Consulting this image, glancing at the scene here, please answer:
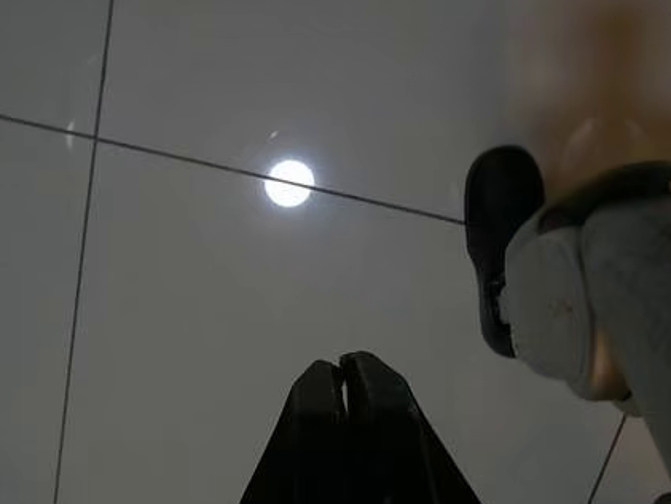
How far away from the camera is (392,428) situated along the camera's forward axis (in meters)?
0.078

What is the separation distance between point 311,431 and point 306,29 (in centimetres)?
57.2

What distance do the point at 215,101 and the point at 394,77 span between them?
170 millimetres

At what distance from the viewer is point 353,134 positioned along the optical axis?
62.4 cm

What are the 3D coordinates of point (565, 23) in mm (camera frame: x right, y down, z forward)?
(195, -195, 575)

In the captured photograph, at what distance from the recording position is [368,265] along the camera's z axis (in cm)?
65.4

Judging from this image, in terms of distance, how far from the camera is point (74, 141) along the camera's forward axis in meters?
0.654

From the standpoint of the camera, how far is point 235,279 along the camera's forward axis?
67.4 centimetres

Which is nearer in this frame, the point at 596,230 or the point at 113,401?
the point at 596,230

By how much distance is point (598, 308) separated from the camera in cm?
21.3

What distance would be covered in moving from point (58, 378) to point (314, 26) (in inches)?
19.18

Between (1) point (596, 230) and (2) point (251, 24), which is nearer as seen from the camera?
(1) point (596, 230)

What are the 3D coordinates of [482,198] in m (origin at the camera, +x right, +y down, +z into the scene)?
(0.132, -0.048, 0.602)

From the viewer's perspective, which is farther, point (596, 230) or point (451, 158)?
point (451, 158)

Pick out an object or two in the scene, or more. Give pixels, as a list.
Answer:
- grey robot leg (641, 361)

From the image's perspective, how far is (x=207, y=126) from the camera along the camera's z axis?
2.067 feet

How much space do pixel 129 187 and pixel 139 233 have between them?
49 mm

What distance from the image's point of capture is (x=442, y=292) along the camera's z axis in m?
0.650
